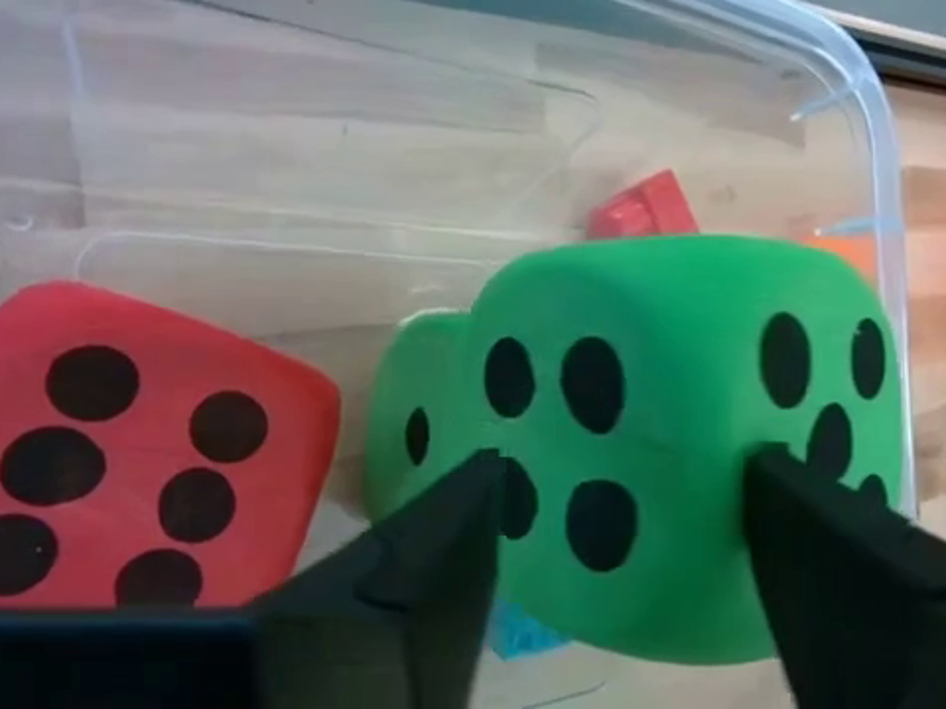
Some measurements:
Q: After a 90-degree clockwise rotation of the image, is the green die seen at (663, 463) positioned below or above the pink die seen at (111, 463)?
A: Below
Q: Seen from the camera, does reaching the pink die seen at (111, 463) from its left put the hand between the green die seen at (663, 463) and the pink die seen at (111, 463)?
A: No
